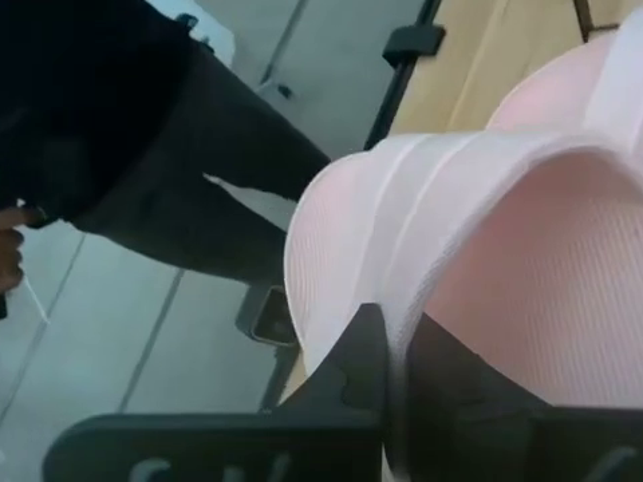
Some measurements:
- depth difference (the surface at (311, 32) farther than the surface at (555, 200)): 2.24 meters
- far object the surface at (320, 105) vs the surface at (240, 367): The surface at (320, 105)
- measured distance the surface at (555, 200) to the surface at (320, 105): 2.03 meters
